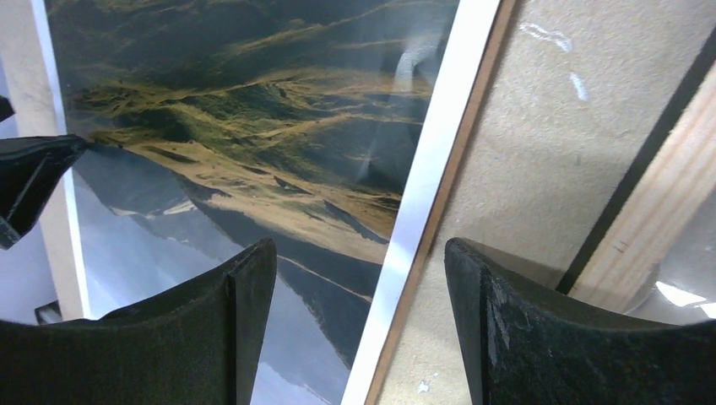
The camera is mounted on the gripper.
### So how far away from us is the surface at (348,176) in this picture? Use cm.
approx. 16.6 cm

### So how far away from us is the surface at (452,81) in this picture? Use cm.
approx. 13.1 cm

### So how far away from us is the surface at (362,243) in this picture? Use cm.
approx. 17.3 cm

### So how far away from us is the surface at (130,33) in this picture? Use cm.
approx. 20.9 cm

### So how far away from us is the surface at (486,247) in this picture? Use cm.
approx. 14.7 cm

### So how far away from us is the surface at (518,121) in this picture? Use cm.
approx. 12.7 cm

